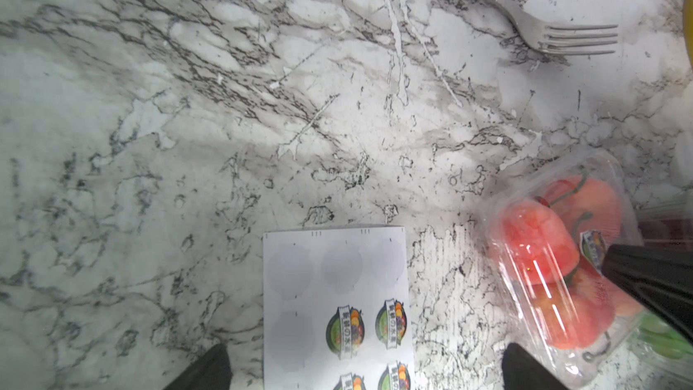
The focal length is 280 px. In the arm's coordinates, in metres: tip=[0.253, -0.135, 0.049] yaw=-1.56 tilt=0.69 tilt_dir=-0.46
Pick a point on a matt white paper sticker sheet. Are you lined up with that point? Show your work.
Matt white paper sticker sheet: pixel (338, 355)
Going straight down, the gripper lands at: (330, 324)
Offset right in the picture: about 0.004 m
Offset up in the picture: about -0.013 m
Picture right, in the arm's axes = (cos(yaw), sin(yaw)) = (cos(-1.56), sin(-1.56)) = (0.011, -1.000)
Picture up, in the arm's axes = (-sin(yaw), cos(yaw)) = (1.000, 0.011)
Move = offset right * picture right + offset up * picture up = 0.004 * (0.011, -1.000) + (-0.013) * (1.000, 0.011) = (-0.013, -0.004) m
New position = tip + move = (0.253, -0.135) + (-0.013, -0.004) = (0.240, -0.139) m
Distance to move = sqrt((-0.013)^2 + (-0.004)^2) = 0.014 m
Lined up (within 0.02 m)? 0.014 < 0.02, so yes
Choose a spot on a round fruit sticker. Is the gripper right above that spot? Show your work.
Round fruit sticker: pixel (347, 327)
Going straight down, the gripper lands at: (330, 324)
Offset right in the picture: about 0.008 m
Offset up in the picture: about -0.002 m
Picture right, in the arm's axes = (cos(yaw), sin(yaw)) = (cos(-1.56), sin(-1.56)) = (0.011, -1.000)
Picture up, in the arm's axes = (-sin(yaw), cos(yaw)) = (1.000, 0.011)
Move = offset right * picture right + offset up * picture up = 0.008 * (0.011, -1.000) + (-0.002) * (1.000, 0.011) = (-0.002, -0.008) m
New position = tip + move = (0.253, -0.135) + (-0.002, -0.008) = (0.251, -0.143) m
Distance to move = sqrt((-0.002)^2 + (-0.008)^2) = 0.008 m
Lined up (within 0.02 m)? 0.008 < 0.02, so yes
